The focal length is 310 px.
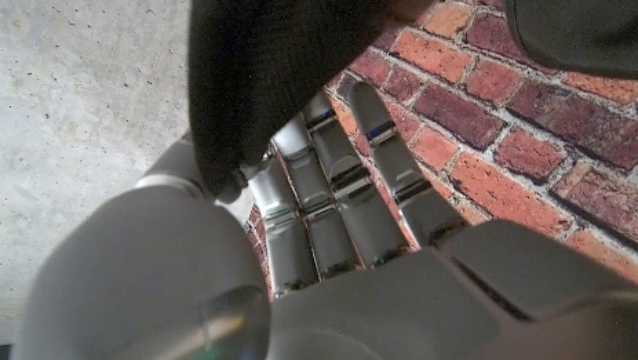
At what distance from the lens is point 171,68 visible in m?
0.82

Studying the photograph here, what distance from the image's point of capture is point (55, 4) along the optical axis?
628 millimetres

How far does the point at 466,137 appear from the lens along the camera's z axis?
58.9 centimetres

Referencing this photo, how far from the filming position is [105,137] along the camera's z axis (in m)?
0.81

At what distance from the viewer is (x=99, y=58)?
716 mm

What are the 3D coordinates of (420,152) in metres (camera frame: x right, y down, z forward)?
(0.207, -0.050, 0.645)

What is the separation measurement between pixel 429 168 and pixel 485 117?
0.409 ft

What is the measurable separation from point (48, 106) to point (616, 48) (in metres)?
0.97

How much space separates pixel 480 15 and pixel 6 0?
36.22 inches

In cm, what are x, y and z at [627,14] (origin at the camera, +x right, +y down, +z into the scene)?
(17.8, -8.7, 19.4)

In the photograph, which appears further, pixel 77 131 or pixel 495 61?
pixel 77 131

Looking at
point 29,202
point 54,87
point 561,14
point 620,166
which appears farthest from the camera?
point 29,202

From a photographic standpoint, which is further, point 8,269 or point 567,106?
point 8,269

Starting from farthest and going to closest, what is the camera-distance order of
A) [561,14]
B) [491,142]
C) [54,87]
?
[54,87] → [491,142] → [561,14]

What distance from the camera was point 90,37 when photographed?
68.7 cm

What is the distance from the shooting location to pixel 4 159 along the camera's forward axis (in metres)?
0.70

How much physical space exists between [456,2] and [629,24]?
542 millimetres

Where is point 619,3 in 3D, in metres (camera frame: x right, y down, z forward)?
(0.174, -0.094, 0.196)

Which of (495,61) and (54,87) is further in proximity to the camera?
(54,87)

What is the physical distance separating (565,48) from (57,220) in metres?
1.13

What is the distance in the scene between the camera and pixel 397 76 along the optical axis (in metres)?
0.73

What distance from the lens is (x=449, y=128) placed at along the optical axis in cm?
61.4

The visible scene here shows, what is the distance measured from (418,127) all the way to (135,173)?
2.644 feet
